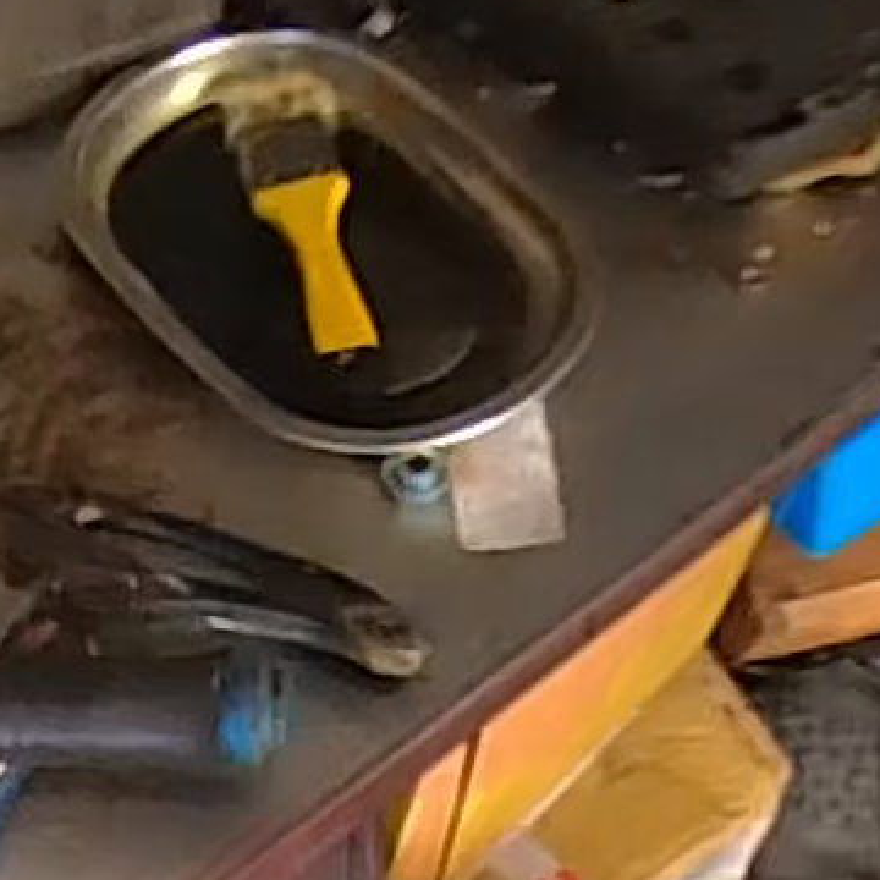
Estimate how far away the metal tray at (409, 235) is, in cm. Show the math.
Edges: (142, 66), (501, 424)
True span ≈ 19.2 cm
Span in the image = √((501 − 142)² + (424 − 66)²) = 507 px
Focal length ≈ 1860 px
Depth = focal length × true span / span in the image = 1860 × 19.2 / 507 = 70.4 cm
